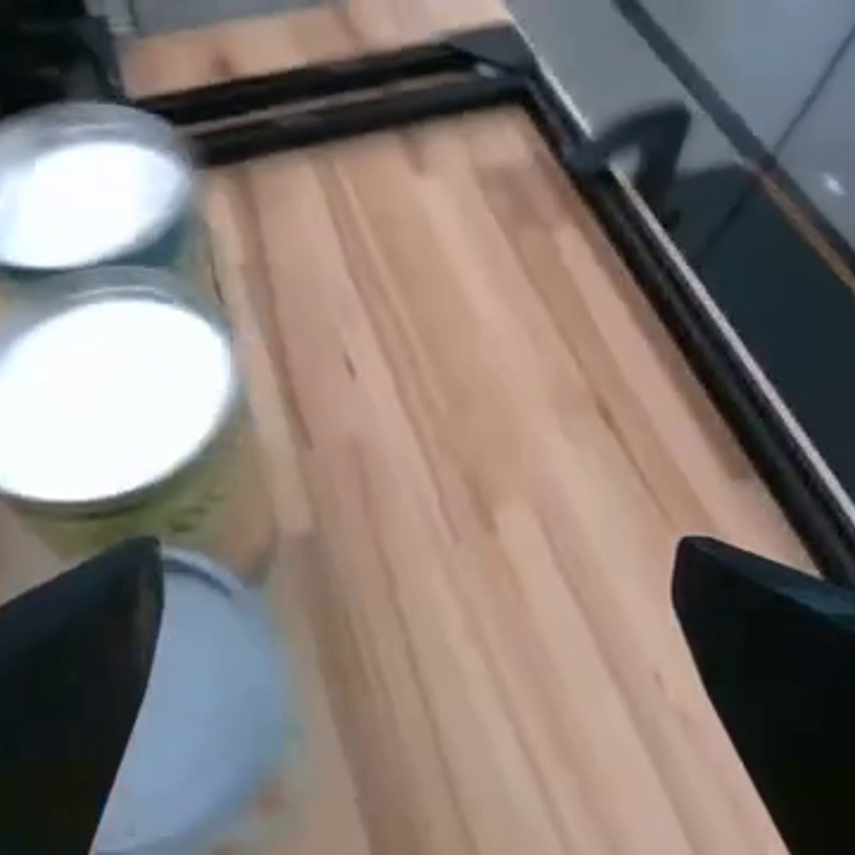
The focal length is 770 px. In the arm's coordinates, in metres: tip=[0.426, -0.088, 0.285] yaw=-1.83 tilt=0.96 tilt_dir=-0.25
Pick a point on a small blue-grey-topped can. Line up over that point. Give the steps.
Small blue-grey-topped can: pixel (70, 188)
Spot straight below the gripper: (395, 836)
Error right in the picture: about -0.094 m
Error up in the picture: about 0.137 m
Picture right, in the arm's axes = (cos(yaw), sin(yaw)) = (cos(-1.83), sin(-1.83)) = (-0.256, -0.967)
Picture up, in the arm's axes = (-sin(yaw), cos(yaw)) = (0.967, -0.256)
Move = error right * picture right + error up * picture up = -0.094 * (-0.256, -0.967) + 0.137 * (0.967, -0.256) = (0.157, 0.056) m
Goal = tip + move = (0.426, -0.088) + (0.157, 0.056) = (0.583, -0.032) m
Distance to move = sqrt(0.157^2 + 0.056^2) = 0.167 m
Lined up before the move (within 0.02 m)? 0.167 >= 0.02, so no
